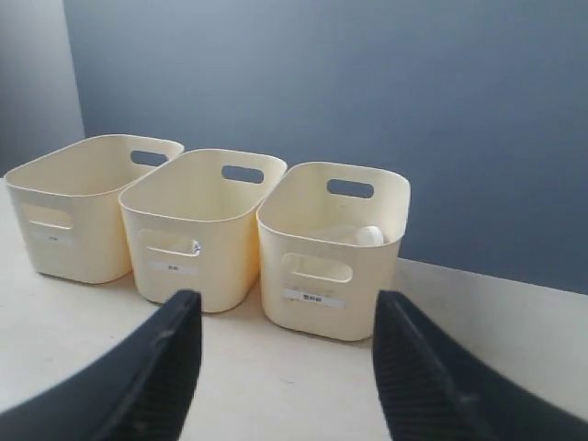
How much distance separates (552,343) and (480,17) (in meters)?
0.564

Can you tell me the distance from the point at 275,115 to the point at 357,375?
2.235 feet

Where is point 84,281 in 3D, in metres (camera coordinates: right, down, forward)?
(-0.291, 0.112, 0.638)

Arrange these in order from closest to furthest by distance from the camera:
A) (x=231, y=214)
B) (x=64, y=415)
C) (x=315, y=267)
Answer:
1. (x=64, y=415)
2. (x=315, y=267)
3. (x=231, y=214)

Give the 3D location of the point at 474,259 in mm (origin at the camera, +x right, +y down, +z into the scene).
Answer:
(400, 128, 999)

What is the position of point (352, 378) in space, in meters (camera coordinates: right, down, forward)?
(0.066, 0.195, 0.498)

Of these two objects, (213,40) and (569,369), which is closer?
(569,369)

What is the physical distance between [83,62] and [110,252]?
0.807m

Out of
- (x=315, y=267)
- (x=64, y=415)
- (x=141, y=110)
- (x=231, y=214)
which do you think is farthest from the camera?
(x=141, y=110)

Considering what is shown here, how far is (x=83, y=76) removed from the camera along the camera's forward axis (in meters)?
1.241

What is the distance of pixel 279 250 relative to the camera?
0.509m

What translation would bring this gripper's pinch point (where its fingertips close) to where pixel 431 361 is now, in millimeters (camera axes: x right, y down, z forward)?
(26, -3, -37)

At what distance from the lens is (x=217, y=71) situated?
1061 mm

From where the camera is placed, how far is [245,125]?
1089 millimetres

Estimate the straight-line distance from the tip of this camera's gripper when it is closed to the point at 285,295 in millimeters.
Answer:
424

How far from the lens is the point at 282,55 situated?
98.4 centimetres

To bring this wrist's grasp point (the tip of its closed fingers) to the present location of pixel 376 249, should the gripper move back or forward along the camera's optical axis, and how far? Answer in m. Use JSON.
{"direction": "forward", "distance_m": 0.362}

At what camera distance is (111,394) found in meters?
0.070

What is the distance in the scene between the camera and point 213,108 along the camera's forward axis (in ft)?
3.631

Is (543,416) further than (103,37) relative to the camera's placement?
No

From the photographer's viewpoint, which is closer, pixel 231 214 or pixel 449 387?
pixel 449 387

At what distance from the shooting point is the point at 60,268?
0.639 m

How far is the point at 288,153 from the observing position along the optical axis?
3.529ft

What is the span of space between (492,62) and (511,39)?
1.80 inches

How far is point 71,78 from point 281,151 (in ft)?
2.198

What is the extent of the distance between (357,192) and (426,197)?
0.202 meters

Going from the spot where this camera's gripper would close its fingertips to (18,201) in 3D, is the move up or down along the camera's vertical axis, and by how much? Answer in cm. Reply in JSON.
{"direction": "up", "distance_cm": 3.1}
